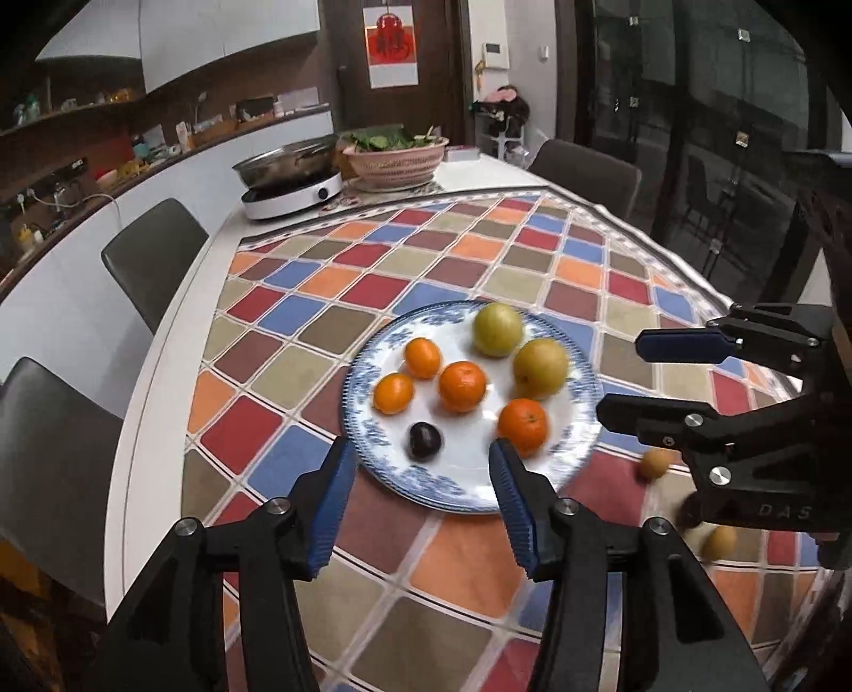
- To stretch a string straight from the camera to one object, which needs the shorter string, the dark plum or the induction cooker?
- The dark plum
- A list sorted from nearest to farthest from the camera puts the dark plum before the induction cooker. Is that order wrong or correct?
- Correct
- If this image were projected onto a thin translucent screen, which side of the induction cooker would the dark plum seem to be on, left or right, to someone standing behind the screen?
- Left
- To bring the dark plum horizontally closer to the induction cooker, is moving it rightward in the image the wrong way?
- Yes
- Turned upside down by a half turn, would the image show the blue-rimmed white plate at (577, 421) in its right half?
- No
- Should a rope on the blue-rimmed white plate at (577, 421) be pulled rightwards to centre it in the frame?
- No
